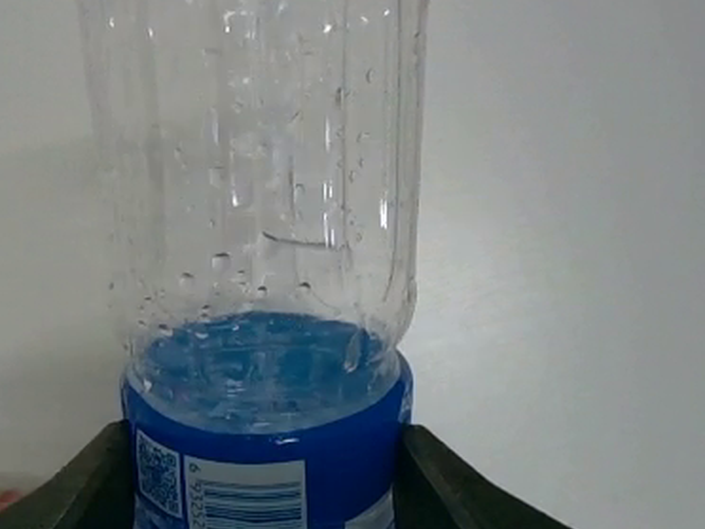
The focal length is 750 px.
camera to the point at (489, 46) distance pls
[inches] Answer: 13.3 in
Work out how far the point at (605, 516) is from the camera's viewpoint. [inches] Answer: 12.7 in
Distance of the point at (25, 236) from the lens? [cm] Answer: 30.3 cm
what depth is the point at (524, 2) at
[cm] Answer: 34.3 cm
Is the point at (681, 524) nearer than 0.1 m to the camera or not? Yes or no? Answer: no
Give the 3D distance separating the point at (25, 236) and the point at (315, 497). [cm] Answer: 23.2 cm
